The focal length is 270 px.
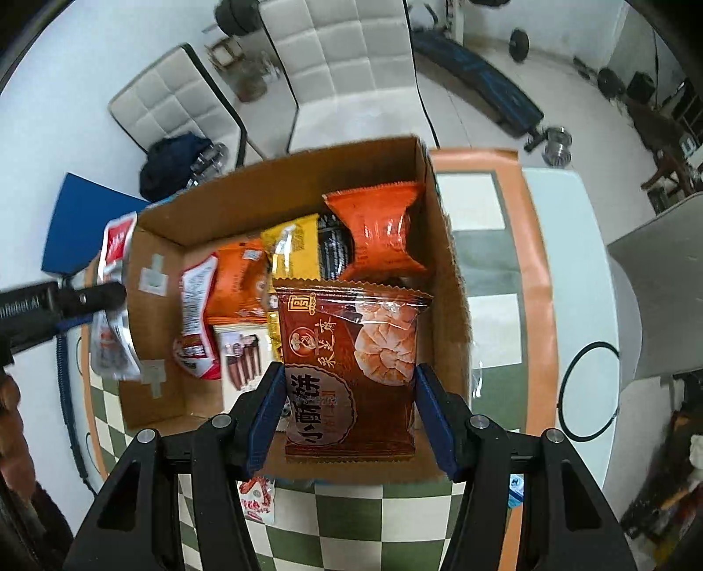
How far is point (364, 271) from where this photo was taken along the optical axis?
0.21 m

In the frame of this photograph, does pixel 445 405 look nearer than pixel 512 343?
Yes

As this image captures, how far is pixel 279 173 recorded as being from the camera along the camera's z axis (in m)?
0.22

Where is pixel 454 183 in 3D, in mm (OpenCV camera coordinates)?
(127, -137, 286)

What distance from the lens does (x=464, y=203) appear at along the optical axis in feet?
0.92

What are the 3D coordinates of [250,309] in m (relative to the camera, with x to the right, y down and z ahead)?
(-0.104, 0.011, 0.274)

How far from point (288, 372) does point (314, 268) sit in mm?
155

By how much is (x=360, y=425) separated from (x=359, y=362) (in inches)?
1.12

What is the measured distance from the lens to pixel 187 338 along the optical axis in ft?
0.90

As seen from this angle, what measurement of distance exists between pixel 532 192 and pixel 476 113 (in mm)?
1252

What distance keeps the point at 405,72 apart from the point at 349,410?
0.93m

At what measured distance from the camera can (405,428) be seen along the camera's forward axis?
10.7cm

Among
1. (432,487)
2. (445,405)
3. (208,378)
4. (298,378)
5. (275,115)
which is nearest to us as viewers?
(445,405)

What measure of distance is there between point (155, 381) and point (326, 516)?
0.27m

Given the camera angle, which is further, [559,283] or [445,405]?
[559,283]

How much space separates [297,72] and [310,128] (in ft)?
0.69

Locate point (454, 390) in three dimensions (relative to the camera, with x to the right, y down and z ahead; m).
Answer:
(0.075, 0.066, 0.176)

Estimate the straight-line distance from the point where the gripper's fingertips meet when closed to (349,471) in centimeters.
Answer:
9.1

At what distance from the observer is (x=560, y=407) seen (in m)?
0.23

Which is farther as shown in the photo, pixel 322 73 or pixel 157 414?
pixel 322 73

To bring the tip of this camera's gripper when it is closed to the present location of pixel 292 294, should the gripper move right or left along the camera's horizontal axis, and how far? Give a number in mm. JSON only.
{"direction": "left", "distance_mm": 24}

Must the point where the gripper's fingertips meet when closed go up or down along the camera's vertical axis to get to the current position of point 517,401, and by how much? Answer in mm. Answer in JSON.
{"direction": "down", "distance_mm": 75}

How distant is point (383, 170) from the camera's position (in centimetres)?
22.6

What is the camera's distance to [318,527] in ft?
0.83

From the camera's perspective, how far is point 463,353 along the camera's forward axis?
0.16m

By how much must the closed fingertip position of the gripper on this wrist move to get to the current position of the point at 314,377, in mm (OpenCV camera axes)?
(-15, -4, -22)

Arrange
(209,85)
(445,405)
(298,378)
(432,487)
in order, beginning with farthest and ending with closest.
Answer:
(209,85), (432,487), (298,378), (445,405)
